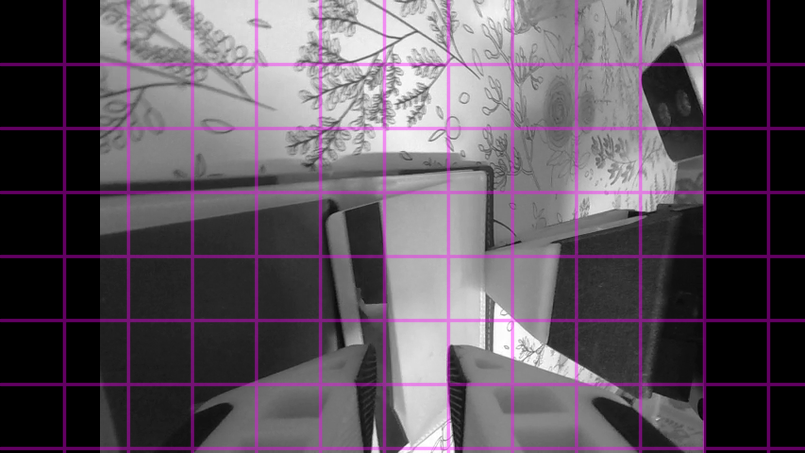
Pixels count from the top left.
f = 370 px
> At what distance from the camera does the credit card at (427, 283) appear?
0.128 meters
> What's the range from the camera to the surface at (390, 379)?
0.118 meters
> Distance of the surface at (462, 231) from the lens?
0.141 meters
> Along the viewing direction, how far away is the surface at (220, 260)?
0.084 meters
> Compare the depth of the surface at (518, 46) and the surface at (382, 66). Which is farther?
The surface at (518, 46)
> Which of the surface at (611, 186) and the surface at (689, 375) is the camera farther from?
The surface at (611, 186)
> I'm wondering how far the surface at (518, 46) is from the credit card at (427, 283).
0.120 meters
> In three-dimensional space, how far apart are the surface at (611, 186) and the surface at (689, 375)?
0.201 meters
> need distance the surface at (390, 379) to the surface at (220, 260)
0.065 meters
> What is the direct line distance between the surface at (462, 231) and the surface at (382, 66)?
0.065 meters
